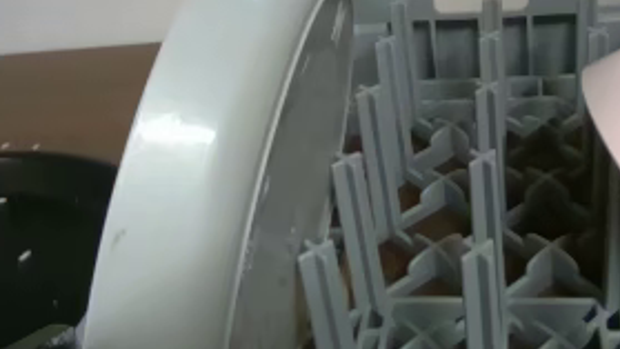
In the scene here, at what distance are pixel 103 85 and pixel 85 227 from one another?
0.213 metres

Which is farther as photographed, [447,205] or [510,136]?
[510,136]

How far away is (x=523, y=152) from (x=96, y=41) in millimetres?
439

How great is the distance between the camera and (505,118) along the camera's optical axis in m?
0.426

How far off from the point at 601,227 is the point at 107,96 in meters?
0.405

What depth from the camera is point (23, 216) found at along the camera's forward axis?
1.526ft

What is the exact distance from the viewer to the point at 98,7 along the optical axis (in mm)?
667

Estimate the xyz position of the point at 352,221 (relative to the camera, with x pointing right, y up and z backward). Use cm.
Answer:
(1.8, -1.9, -29.7)

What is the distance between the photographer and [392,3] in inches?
18.15

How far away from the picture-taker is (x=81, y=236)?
0.433 metres

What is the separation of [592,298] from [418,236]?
8.9 cm

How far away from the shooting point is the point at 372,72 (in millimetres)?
476

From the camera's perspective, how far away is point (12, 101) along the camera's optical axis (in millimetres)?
621

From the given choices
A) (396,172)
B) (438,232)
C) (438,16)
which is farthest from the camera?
(438,16)

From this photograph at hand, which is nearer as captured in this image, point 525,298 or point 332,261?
point 332,261

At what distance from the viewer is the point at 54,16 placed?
0.679m

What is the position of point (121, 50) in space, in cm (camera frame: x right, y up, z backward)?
(-16.7, 11.3, -67.6)

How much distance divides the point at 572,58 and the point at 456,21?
0.266ft

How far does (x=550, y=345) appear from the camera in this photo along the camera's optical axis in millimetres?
283

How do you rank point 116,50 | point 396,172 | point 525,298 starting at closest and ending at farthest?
point 525,298
point 396,172
point 116,50

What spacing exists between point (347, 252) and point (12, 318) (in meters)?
0.185

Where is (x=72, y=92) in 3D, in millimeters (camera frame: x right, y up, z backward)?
(-189, 68, -615)
